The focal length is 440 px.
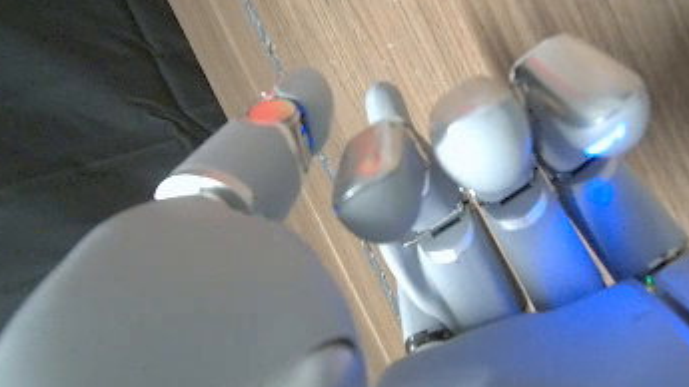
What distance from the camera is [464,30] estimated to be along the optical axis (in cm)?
21.9

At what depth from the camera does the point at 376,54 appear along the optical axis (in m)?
0.29

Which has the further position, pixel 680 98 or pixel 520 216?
pixel 680 98

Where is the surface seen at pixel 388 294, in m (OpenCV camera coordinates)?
(0.045, 0.090, 0.430)

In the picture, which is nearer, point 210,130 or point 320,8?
point 320,8

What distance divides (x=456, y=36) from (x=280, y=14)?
8.18 inches

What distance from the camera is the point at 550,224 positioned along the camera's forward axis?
0.285ft

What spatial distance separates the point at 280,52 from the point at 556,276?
37.8 centimetres

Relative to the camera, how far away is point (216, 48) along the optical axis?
1.928 feet

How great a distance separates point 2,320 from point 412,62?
583 millimetres

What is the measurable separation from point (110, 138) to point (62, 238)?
129 millimetres

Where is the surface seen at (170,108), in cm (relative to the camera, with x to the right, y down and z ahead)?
(-23.3, -10.9, 69.7)

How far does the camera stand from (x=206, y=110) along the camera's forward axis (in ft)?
2.33

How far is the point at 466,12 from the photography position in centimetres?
21.4

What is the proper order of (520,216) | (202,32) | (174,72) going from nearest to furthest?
1. (520,216)
2. (202,32)
3. (174,72)

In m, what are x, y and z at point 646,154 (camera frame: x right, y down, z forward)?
(0.120, -0.015, 0.157)

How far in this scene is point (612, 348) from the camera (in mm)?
62

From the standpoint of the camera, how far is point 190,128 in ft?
2.30

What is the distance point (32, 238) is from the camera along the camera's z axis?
62.7 centimetres

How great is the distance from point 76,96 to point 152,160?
0.364ft

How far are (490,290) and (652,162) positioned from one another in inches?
4.46

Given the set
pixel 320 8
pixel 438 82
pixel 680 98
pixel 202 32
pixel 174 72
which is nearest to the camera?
pixel 680 98
